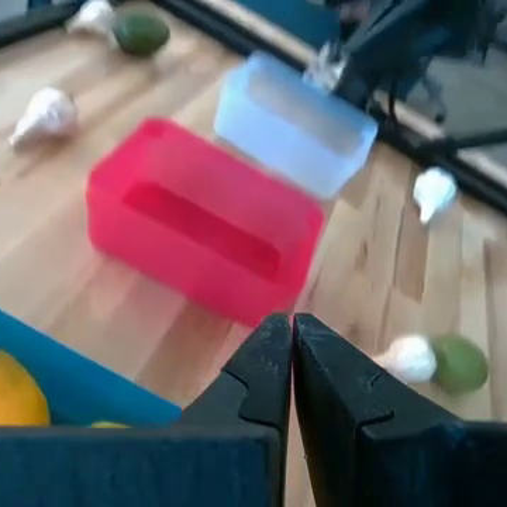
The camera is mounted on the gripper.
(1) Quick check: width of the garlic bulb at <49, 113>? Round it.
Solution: Roughly 5 cm.
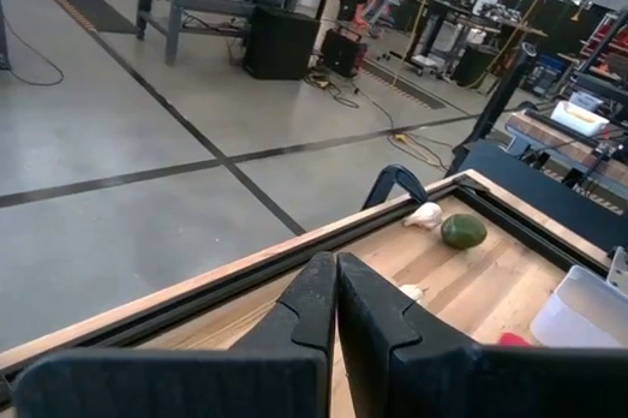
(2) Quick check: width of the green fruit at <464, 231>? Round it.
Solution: Roughly 7 cm.
